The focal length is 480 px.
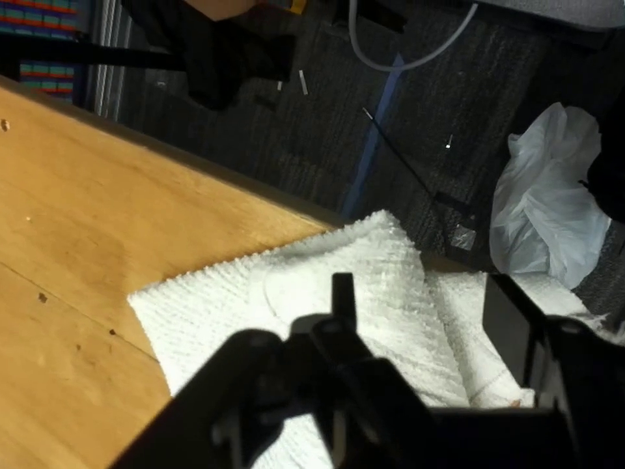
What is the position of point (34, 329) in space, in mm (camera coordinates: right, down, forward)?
(-228, 79, 404)

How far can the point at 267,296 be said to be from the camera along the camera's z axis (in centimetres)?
24.9

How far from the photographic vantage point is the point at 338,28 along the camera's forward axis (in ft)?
3.957

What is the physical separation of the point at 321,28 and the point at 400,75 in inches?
9.55

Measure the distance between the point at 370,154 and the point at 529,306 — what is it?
113.8 cm

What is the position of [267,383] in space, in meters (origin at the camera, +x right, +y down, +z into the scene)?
(-0.010, 0.035, 0.111)

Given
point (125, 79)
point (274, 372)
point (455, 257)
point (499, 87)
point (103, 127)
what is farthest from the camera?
point (125, 79)

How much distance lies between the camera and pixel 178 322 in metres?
0.309

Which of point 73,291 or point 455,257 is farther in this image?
point 455,257

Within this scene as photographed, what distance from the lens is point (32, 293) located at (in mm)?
391

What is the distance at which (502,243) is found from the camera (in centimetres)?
96.3

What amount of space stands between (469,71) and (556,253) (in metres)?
0.476

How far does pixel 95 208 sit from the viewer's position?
0.327 meters

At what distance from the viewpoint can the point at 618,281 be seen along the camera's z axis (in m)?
0.999

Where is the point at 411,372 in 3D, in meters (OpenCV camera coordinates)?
(0.043, 0.060, 0.205)

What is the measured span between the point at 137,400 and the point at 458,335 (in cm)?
25.7

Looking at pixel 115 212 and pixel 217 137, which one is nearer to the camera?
pixel 115 212

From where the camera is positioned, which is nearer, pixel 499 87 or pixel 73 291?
pixel 73 291

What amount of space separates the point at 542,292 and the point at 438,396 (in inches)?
2.46

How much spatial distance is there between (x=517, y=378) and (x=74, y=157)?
301 mm

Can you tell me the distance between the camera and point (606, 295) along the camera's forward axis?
1.017 m

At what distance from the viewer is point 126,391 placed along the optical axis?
1.194ft

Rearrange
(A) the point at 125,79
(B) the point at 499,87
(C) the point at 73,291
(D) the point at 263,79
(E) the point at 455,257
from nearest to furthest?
(C) the point at 73,291, (B) the point at 499,87, (E) the point at 455,257, (D) the point at 263,79, (A) the point at 125,79
